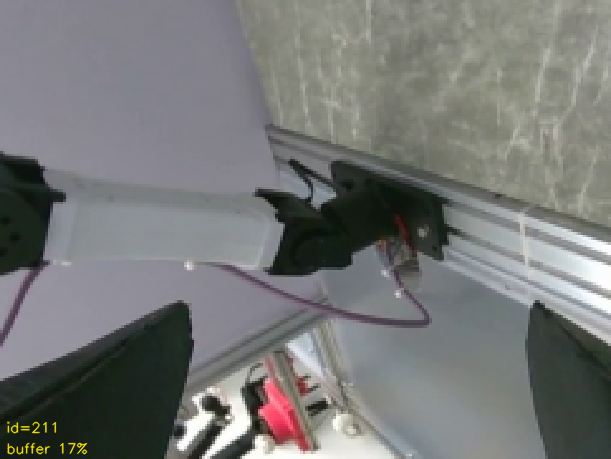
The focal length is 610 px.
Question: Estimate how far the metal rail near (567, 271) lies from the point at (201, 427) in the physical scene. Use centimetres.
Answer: about 124.1 cm

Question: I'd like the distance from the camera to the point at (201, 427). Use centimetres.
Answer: about 150.1 cm

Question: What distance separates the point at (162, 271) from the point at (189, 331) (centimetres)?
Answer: about 73.2 cm

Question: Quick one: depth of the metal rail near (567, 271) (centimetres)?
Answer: about 43.6 cm

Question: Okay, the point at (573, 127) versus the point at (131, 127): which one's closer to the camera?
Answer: the point at (573, 127)

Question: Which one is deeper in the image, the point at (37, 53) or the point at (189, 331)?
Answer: the point at (37, 53)

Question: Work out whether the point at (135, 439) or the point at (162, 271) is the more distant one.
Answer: the point at (162, 271)

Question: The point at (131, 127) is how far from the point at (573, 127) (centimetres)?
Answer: about 58.0 cm

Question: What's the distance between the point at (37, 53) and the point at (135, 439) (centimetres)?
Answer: about 71.4 cm

